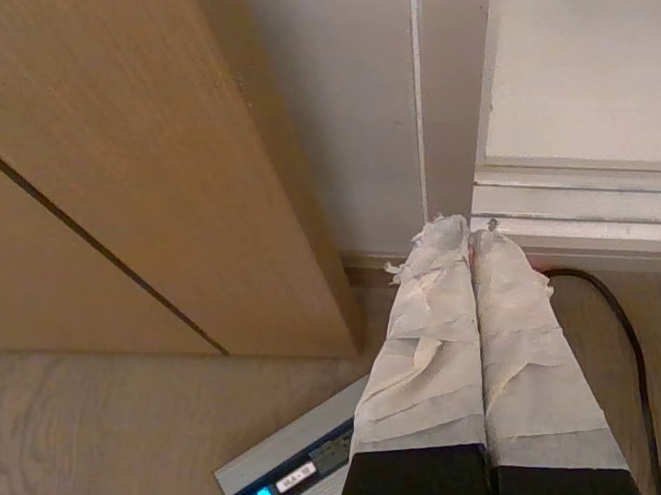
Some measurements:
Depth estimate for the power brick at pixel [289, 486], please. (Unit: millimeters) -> 634 millimeters
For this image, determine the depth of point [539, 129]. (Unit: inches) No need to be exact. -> 29 inches
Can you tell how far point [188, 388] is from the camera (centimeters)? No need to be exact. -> 76 centimeters
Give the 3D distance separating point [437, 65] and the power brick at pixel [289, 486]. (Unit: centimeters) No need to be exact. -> 44 centimeters
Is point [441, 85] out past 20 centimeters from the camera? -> yes
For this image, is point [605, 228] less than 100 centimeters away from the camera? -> yes
